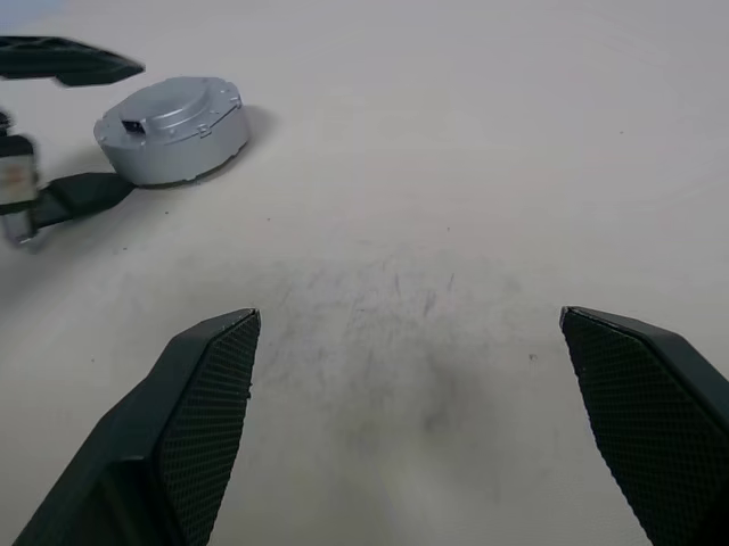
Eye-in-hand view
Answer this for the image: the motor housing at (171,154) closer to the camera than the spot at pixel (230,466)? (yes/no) no
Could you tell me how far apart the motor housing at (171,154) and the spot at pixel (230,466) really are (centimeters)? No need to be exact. about 22 cm
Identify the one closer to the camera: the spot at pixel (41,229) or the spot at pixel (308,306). the spot at pixel (308,306)
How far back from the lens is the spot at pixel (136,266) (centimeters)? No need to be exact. about 23 cm
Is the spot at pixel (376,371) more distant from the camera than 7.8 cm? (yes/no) yes
